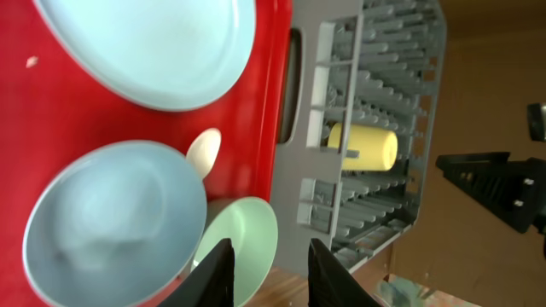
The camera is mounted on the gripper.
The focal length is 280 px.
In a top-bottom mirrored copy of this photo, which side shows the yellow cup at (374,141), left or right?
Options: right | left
right

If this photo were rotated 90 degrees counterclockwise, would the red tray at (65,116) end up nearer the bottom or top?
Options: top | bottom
bottom

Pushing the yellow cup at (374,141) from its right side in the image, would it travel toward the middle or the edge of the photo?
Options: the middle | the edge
the middle

